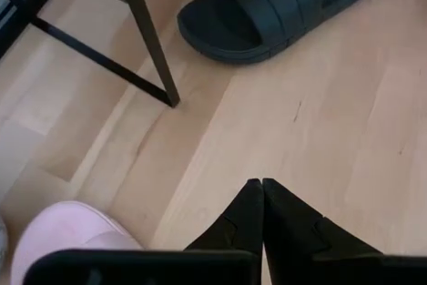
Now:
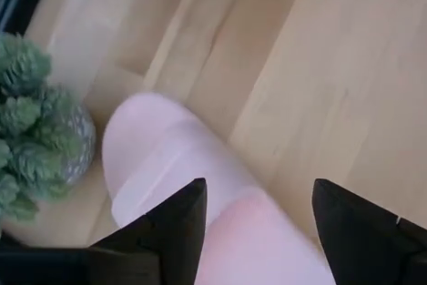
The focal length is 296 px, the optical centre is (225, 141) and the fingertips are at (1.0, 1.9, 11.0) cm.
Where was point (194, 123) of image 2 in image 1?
[114, 233]
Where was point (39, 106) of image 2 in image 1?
out of view
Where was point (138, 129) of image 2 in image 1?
[56, 240]
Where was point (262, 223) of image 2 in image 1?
out of view
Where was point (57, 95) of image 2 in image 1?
out of view
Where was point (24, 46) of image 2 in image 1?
out of view
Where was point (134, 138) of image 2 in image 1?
[50, 250]
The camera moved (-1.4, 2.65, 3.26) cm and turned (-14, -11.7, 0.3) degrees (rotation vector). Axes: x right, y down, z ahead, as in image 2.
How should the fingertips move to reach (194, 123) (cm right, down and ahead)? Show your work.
Same point in image 1: (114, 233)
Lens distortion: small
Corrected for the turn = (114, 233) rotated by (14, 11.7, -0.3) degrees = (183, 155)
Parallax in y = 155 − 123 = 32 px
Pixels from centre = 155 − 141 = 14 px
Depth = (focal length × move down − pixels from centre × move ahead) ÷ parallax = (296 × 2.65 − 14 × 3.26) ÷ 32 = (784.4 − 45.64) ÷ 32 = 738.76 ÷ 32 = 23.1 cm
Right of the camera = (x − centre x) × depth ÷ focal length = (194 − 225) × 23.1 ÷ 296 = -2.4 cm
Down from the camera = (y − centre y) × depth ÷ focal length = (123 − 141) × 23.1 ÷ 296 = -1.4 cm
From the fingertips = (right, down, depth) − fingertips = (-2.4, -1.4, 23.1) − (1.0, 1.9, 11.0) = (-3.4, -3.3, 12.1) cm
Between the fingers? no
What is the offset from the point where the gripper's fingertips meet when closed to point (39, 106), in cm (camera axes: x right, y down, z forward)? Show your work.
Same point in image 1: out of view, so can't triangulate
Depth ≈ 18.1 cm
Right of the camera = (x − centre x) × depth ÷ focal length = (39 − 225) × 18.1 ÷ 296 = -11.4 cm
Down from the camera = (y − centre y) × depth ÷ focal length = (106 − 141) × 18.1 ÷ 296 = -2.1 cm
From the fingertips = (right, down, depth) − fingertips = (-11.4, -2.1, 18.1) − (1.0, 1.9, 11.0) = (-12.4, -4.0, 7.1) cm
Between the fingers? no
